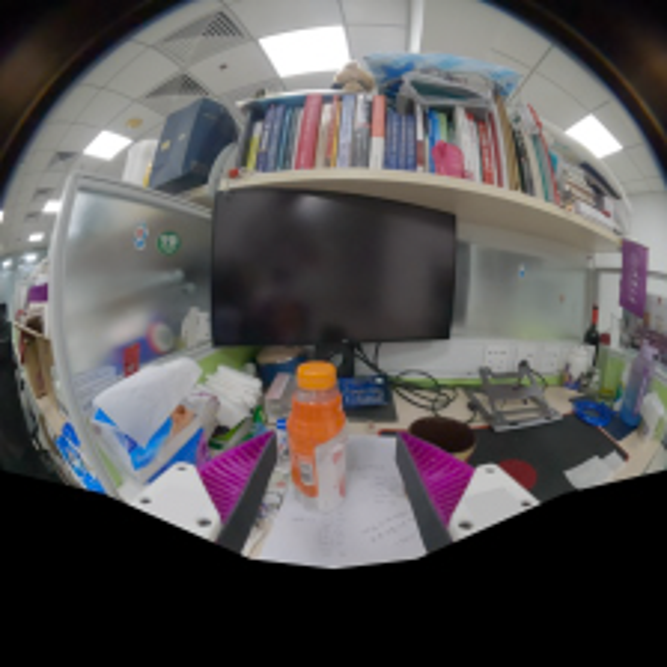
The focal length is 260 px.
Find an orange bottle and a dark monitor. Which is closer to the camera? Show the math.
Orange bottle: at (314, 430), depth ≈ 22.2 cm
Dark monitor: at (334, 269), depth ≈ 47.0 cm
Comparison: 22.2 < 47.0
Closer to the camera: orange bottle
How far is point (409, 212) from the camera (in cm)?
47.3
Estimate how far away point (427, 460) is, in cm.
11.2
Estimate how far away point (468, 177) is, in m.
0.42
